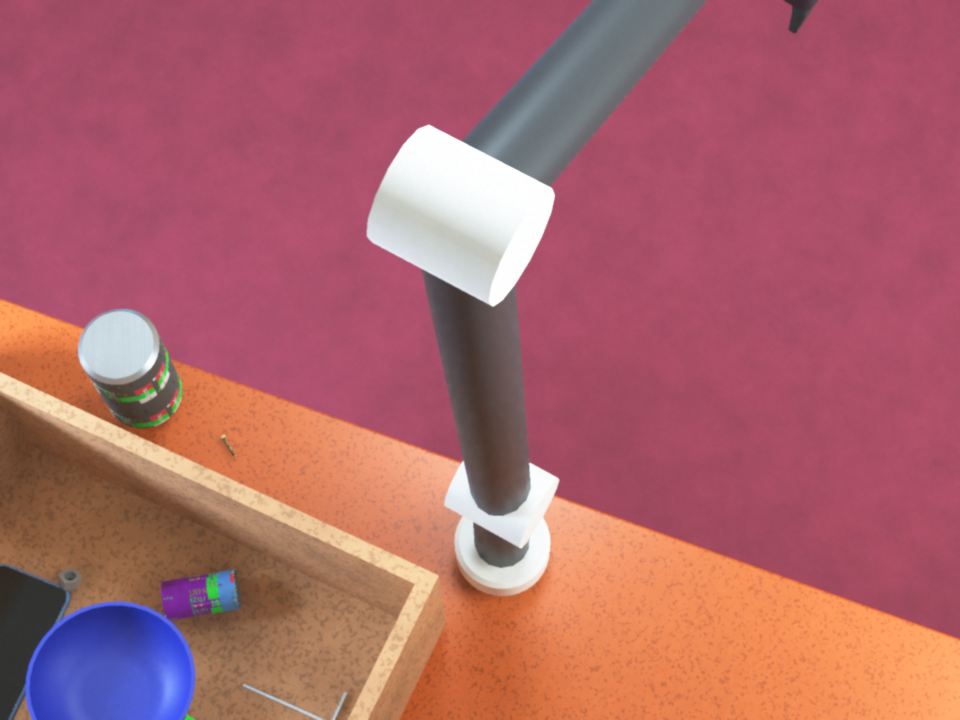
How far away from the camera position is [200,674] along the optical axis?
152.5cm

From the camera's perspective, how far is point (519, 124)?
871 mm

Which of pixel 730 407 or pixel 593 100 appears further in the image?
pixel 730 407

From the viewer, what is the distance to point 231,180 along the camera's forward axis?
2.467m

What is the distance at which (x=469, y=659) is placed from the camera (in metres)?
1.529

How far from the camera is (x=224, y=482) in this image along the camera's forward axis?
1408 mm

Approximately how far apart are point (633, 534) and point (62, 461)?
492mm

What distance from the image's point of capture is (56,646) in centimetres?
140.7

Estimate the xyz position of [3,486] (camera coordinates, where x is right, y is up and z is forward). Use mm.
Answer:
(-403, -107, 1565)

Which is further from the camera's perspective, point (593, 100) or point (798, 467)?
point (798, 467)

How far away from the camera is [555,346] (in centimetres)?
237.9

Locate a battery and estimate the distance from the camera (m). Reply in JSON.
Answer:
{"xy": [201, 595], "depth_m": 1.515}

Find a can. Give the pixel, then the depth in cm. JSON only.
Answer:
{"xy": [130, 368], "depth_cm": 149.2}

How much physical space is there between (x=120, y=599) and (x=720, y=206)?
3.807ft

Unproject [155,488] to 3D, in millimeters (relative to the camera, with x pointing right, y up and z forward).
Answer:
(-264, -105, 1509)

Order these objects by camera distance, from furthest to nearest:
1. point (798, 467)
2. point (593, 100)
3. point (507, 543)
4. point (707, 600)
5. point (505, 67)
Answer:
point (505, 67) → point (798, 467) → point (707, 600) → point (507, 543) → point (593, 100)

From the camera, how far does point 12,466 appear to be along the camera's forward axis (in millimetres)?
1565

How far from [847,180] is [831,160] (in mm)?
35

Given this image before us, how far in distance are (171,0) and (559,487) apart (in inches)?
34.56
